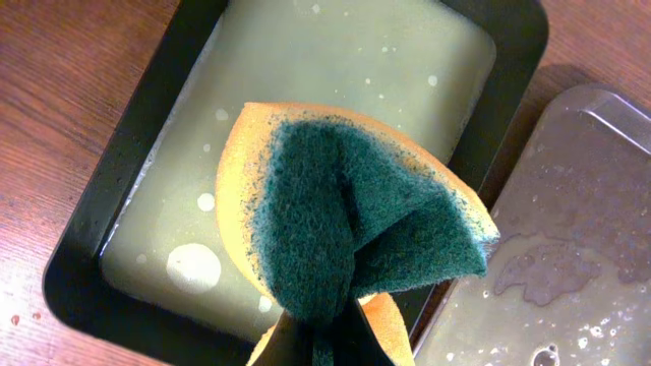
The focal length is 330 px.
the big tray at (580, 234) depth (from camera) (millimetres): 246
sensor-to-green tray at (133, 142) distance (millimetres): 175
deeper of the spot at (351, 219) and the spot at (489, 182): spot at (489, 182)
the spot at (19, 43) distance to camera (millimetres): 189
